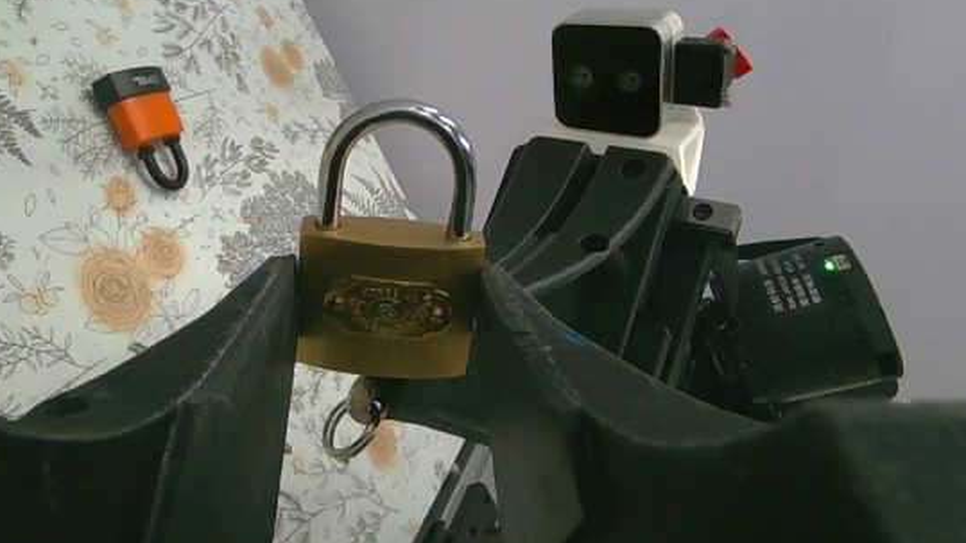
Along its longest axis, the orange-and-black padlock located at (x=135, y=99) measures 7 cm.
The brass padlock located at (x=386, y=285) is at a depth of 14 cm.
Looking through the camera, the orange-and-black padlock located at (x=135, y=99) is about 39 cm away.
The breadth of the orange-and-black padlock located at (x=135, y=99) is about 4 cm.
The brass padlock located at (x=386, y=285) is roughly 4 cm across.
